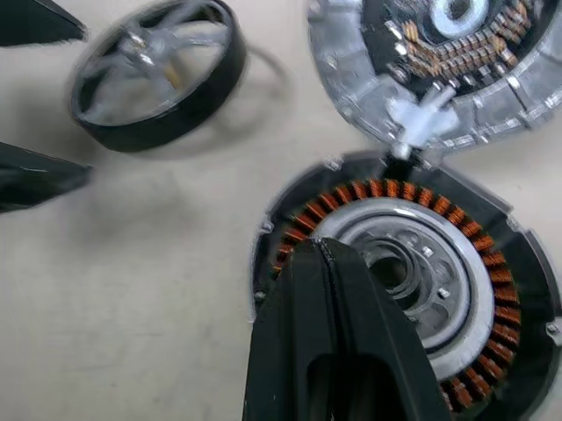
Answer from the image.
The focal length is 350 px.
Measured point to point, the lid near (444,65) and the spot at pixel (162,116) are 0.099 m apart.
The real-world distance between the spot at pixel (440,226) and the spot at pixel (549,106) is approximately 0.051 m.
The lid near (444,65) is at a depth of 0.111 m.
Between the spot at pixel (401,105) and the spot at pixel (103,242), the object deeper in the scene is the spot at pixel (103,242).
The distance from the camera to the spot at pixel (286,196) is 0.115 m.
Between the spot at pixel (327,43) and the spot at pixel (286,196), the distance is 0.050 m.
